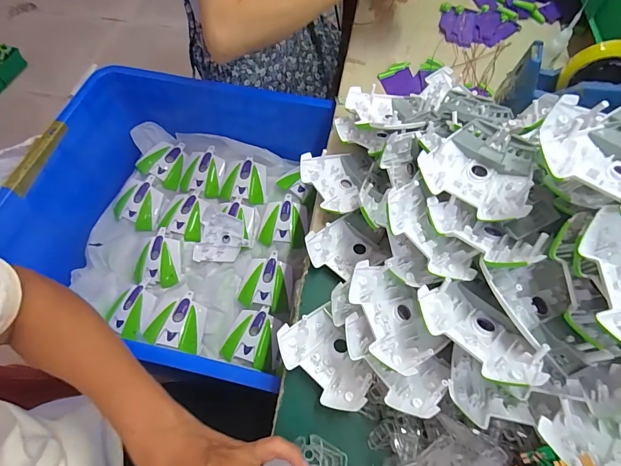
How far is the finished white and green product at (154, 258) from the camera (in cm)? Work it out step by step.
Edges: (163, 227), (163, 288)
Real size ≈ 11.1 cm
Apparent size = 288 - 227 = 61 px
Focal length ≈ 340 px
Distance from the camera = focal length × real size / apparent size = 340 × 11.1 / 61 = 61.9 cm
